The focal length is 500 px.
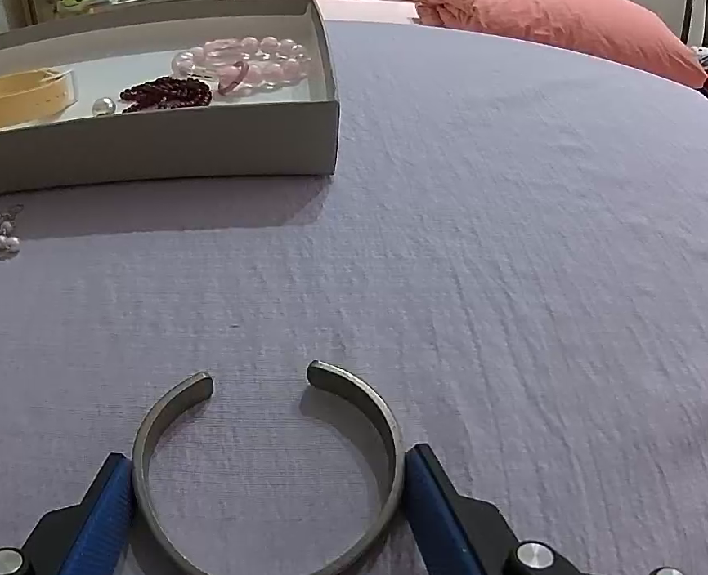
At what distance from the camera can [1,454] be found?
11.1cm

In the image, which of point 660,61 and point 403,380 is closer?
point 403,380

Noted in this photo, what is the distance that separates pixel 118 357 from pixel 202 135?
97 millimetres

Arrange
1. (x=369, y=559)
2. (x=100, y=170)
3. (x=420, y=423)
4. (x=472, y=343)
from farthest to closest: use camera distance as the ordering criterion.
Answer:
(x=100, y=170) > (x=472, y=343) > (x=420, y=423) > (x=369, y=559)

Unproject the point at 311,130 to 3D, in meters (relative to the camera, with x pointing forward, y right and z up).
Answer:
(0.194, -0.016, 0.063)

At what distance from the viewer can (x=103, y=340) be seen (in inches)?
5.61

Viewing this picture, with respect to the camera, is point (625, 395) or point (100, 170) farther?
point (100, 170)

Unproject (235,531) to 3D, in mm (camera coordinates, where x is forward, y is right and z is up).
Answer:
(108, -27, -58)

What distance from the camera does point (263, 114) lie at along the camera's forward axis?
0.186 m

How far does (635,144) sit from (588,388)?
0.221 metres

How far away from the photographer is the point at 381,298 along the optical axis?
0.547 feet

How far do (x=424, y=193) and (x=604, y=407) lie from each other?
0.113 m

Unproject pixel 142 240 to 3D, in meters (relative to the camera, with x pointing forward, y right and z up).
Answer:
(0.177, -0.078, 0.019)

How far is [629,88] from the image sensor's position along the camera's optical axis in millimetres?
376

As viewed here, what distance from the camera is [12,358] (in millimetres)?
133

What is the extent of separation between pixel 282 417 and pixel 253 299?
0.045m

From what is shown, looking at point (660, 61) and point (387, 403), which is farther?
point (660, 61)

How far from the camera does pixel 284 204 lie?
19.7 cm

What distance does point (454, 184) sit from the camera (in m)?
0.220

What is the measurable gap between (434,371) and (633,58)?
125.3 cm

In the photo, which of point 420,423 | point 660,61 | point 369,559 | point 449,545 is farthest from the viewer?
point 660,61

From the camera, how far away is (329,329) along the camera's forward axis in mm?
155

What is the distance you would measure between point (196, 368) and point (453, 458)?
0.253ft
